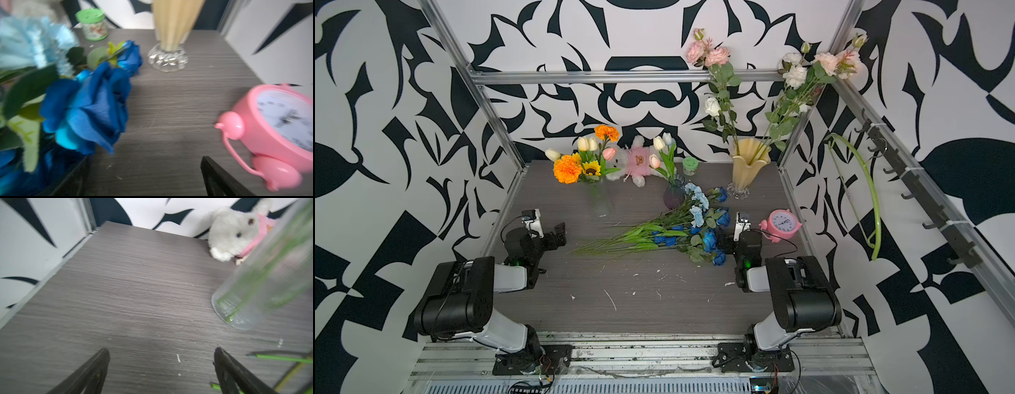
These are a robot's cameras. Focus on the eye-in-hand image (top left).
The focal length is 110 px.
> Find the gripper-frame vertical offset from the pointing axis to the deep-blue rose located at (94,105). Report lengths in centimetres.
up by 4.9 cm
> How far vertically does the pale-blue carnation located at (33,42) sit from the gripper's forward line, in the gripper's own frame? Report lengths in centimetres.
up by 8.6 cm
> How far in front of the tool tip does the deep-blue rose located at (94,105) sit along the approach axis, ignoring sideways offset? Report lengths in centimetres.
0.6 cm
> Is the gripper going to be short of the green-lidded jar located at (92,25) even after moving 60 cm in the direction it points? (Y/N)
N
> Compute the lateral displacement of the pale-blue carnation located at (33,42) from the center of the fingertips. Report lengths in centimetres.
left by 11.0 cm
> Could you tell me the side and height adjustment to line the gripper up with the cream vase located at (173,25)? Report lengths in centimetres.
right by 3.5 cm / up by 10.8 cm
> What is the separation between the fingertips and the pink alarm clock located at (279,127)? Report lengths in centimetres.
17.0 cm
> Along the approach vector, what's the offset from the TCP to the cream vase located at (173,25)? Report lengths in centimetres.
14.7 cm
